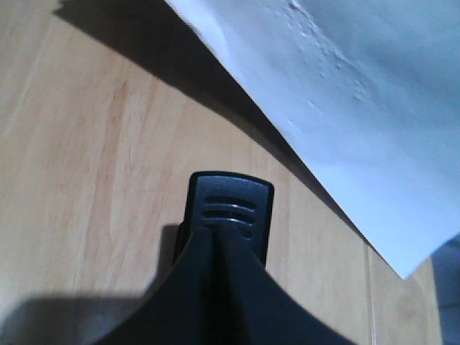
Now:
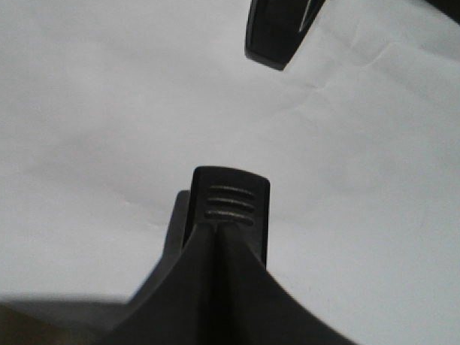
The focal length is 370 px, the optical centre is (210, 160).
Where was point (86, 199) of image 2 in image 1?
[101, 206]
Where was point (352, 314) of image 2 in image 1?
[339, 301]
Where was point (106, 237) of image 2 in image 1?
[119, 239]
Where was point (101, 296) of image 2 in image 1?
[117, 290]
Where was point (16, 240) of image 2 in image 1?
[41, 243]
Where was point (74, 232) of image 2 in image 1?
[91, 235]
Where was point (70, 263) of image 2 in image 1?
[88, 262]
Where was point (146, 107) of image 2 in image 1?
[151, 121]
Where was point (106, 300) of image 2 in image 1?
[121, 293]
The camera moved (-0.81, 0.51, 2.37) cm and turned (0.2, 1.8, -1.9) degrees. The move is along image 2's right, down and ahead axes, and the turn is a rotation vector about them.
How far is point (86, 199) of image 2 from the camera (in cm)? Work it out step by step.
In image 1: (101, 206)
Lens distortion: small
With the camera's turn undone = (101, 206) rotated by (-0.2, -1.8, 1.9) degrees = (87, 204)
Disparity in y = 204 - 199 = 5 px, too small to triangulate
Estimated depth ≈ 19.1 cm
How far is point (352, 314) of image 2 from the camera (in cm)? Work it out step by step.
In image 1: (339, 301)
Lens distortion: small
With the camera's turn undone = (339, 301) rotated by (-0.2, -1.8, 1.9) degrees = (322, 305)
Disparity in x = 322 - 352 = -30 px
Pixels from centre = 322 - 210 = 112 px
Depth = (focal length * move right - pixels from centre * move ahead) / disparity = (370 * (-0.81) - 112 * 2.37) / (-30) = (-299.7 - 265.44) / (-30) = -565.14 / (-30) = 18.8 cm
